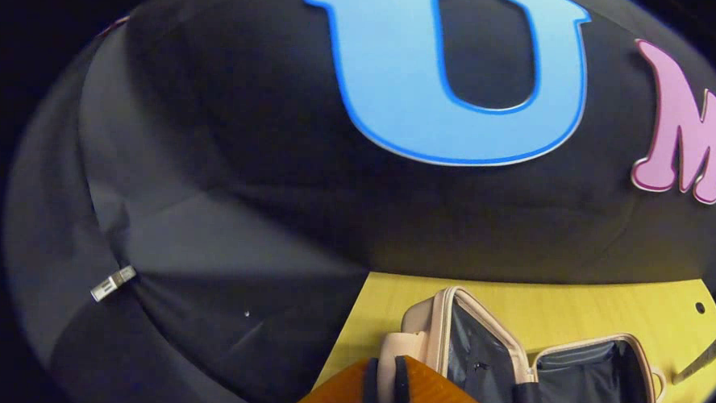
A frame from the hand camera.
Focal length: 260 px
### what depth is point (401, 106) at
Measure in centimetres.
25.2

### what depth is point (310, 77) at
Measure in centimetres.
25.8

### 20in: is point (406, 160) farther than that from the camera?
no

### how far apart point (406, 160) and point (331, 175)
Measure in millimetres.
102

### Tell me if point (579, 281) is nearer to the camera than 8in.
no

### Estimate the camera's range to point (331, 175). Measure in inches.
13.5

